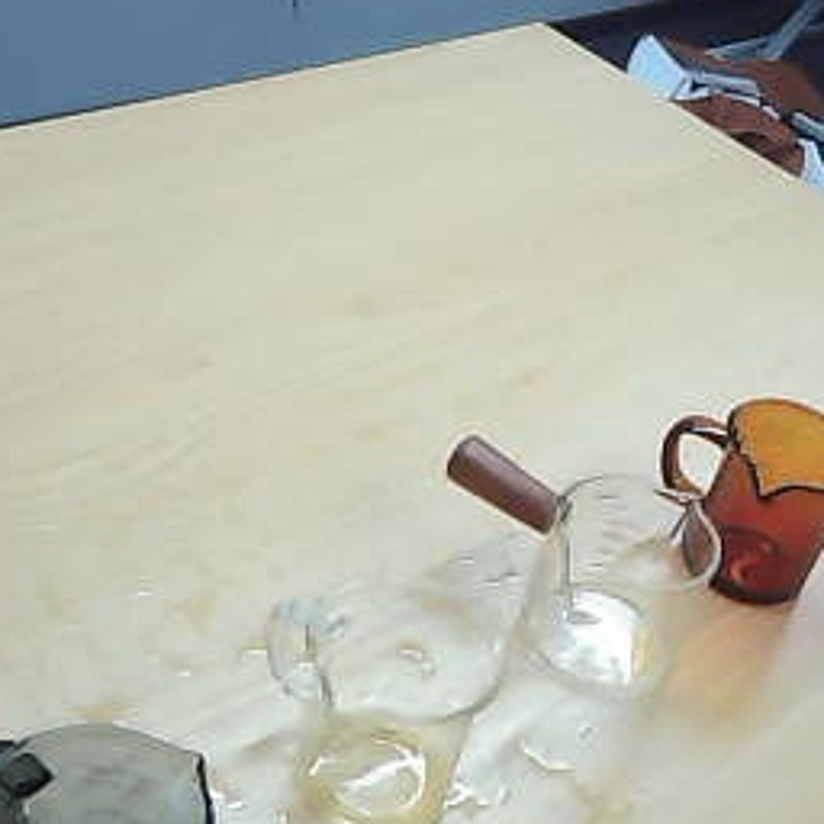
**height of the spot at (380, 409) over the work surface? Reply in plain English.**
Relative to the work surface, the height of the spot at (380, 409) is 0 millimeters.

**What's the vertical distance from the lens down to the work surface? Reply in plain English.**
The camera is 361 millimeters above the work surface.

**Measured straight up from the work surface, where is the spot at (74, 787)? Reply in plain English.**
Measured up from the work surface, the spot at (74, 787) is at 40 millimeters.

